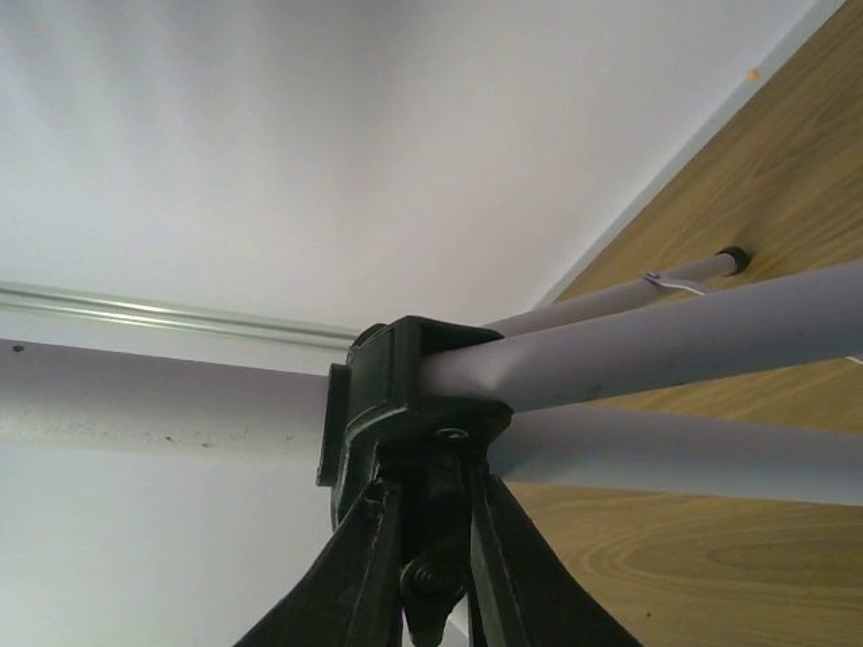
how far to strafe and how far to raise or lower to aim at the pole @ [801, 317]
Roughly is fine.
right by 0.05 metres / up by 0.04 metres
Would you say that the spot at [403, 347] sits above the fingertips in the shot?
yes
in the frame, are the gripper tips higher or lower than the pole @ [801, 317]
lower
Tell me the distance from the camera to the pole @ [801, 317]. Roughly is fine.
about 0.07 metres
